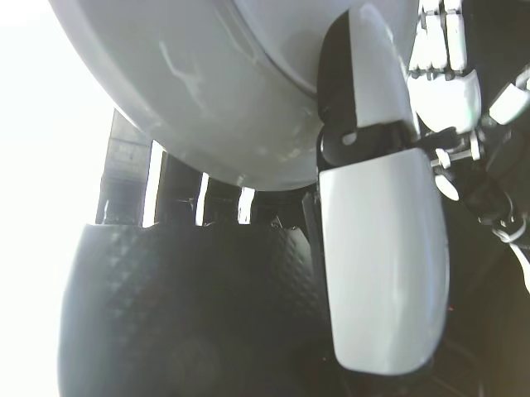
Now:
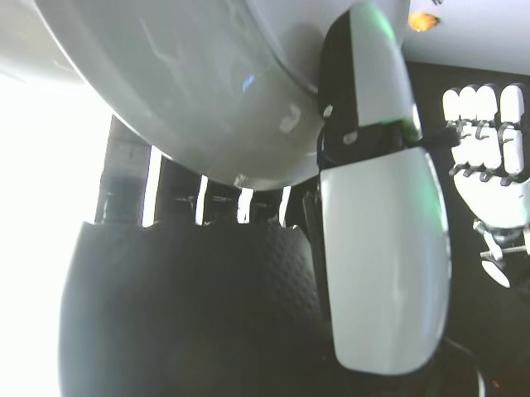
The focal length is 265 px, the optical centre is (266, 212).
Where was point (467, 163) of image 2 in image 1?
[416, 67]
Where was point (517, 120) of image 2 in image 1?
[461, 5]
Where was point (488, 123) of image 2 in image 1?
[433, 15]
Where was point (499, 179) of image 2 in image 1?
[446, 78]
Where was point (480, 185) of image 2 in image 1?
[428, 87]
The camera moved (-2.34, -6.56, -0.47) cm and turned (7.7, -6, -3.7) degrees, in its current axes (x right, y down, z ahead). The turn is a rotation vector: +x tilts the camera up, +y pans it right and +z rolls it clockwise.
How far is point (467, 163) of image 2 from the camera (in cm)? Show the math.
Same point in image 1: (416, 67)
Lens distortion: too large to triangulate
Depth: about 33.3 cm
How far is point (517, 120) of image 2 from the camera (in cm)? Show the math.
Same point in image 1: (461, 5)
Lens distortion: too large to triangulate
Depth: about 24.9 cm
